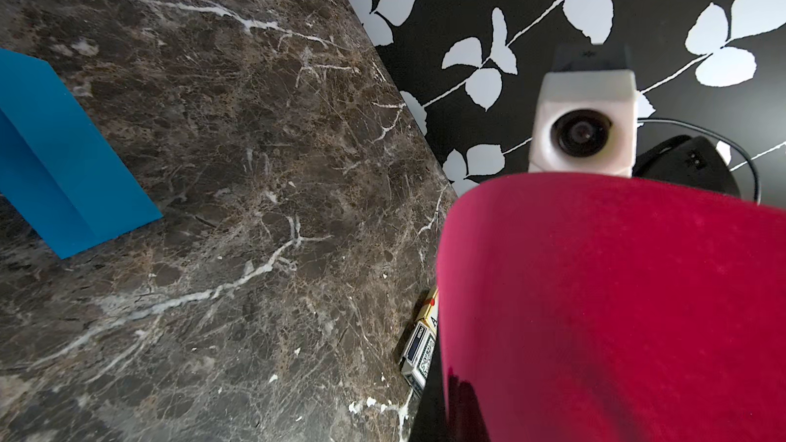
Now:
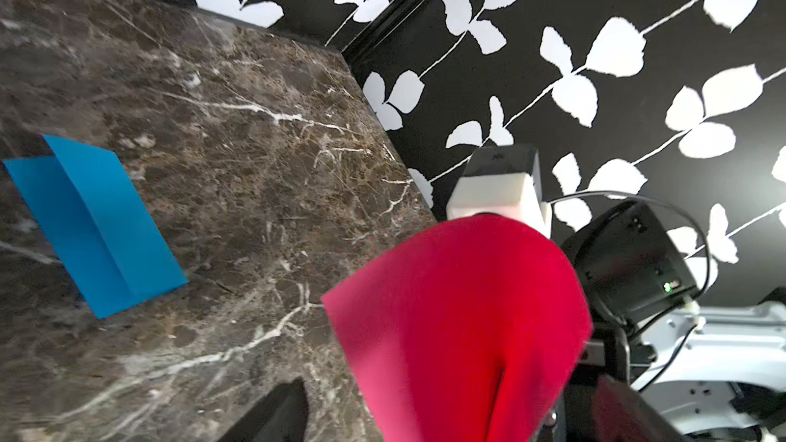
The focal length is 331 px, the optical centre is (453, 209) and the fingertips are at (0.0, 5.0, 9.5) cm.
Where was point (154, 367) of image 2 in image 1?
[136, 307]
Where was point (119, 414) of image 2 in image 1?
[103, 357]
